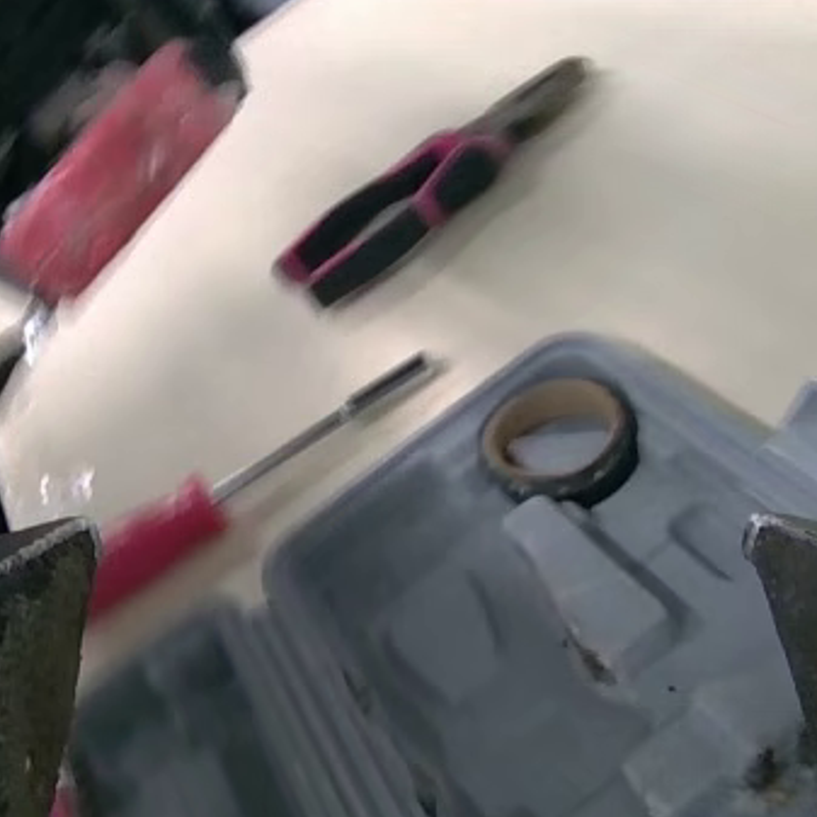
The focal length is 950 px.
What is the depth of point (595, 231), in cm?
32.9
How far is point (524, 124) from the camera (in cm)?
38.4
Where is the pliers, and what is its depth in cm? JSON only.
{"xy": [391, 214], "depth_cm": 38.5}
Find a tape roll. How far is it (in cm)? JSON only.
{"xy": [553, 401], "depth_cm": 26.7}
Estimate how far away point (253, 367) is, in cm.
38.0
